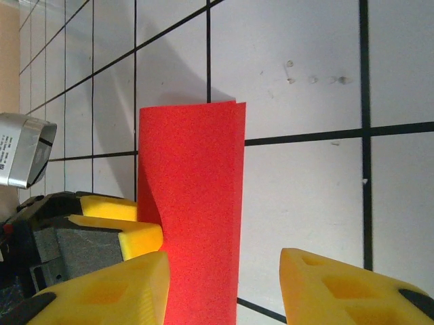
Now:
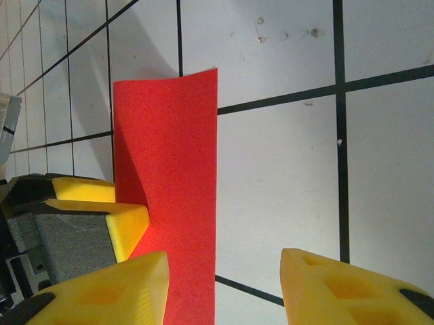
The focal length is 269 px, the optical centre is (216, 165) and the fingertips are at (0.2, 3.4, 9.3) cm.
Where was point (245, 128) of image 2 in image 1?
[272, 161]
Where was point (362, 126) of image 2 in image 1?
[387, 169]
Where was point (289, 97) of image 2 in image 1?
[316, 136]
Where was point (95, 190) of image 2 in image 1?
[118, 209]
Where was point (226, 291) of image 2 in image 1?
[248, 314]
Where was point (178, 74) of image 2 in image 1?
[205, 104]
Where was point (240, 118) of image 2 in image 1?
[267, 151]
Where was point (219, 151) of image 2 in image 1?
[245, 179]
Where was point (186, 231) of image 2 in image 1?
[203, 253]
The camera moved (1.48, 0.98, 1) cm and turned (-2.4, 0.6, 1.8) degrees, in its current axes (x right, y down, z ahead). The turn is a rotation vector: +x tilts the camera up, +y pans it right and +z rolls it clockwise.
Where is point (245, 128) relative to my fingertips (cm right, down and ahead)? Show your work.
Match in image 1: (272, 161)
Lens distortion: small
Without the rotation = (272, 161) rotated by (2.4, -0.6, -1.8) degrees = (269, 148)
Shift in x = 269 - 245 = 24 px
Pixels from centre = 269 - 216 = 53 px
Depth = (focal length * move right - pixels from centre * move ahead) / shift = (269 * 1.48 - 53 * 1) / 24 = (398.12 - 53) / 24 = 345.12 / 24 = 14.4 cm
Right of the camera = (x - centre x) * depth / focal length = (245 - 216) * 14.4 / 269 = 1.6 cm
Down from the camera = (y - centre y) * depth / focal length = (128 - 165) * 14.4 / 269 = -2.0 cm
From the fingertips = (right, down, depth) - fingertips = (1.6, -2.0, 14.4) - (0.2, 3.4, 9.3) = (1.4, -5.4, 5.1) cm
Is that point where the fingertips would close? no
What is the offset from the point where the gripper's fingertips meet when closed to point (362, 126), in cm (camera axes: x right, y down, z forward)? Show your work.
Match in image 1: (387, 169)
Lens distortion: small
Without the rotation = (387, 169) rotated by (2.4, -0.6, -1.8) degrees = (383, 152)
Shift in y = 152 - 126 = 26 px
Pixels from centre = 152 - 165 = -13 px
Depth = (focal length * move down - pixels from centre * move ahead) / shift = (269 * 0.98 - (-13) * 1) / 26 = (263.62 - (-13)) / 26 = 276.62 / 26 = 10.6 cm
Right of the camera = (x - centre x) * depth / focal length = (362 - 216) * 10.6 / 269 = 5.8 cm
Down from the camera = (y - centre y) * depth / focal length = (126 - 165) * 10.6 / 269 = -1.5 cm
From the fingertips = (right, down, depth) - fingertips = (5.8, -1.5, 10.6) - (0.2, 3.4, 9.3) = (5.6, -4.9, 1.3) cm
Is that point where the fingertips would close? no
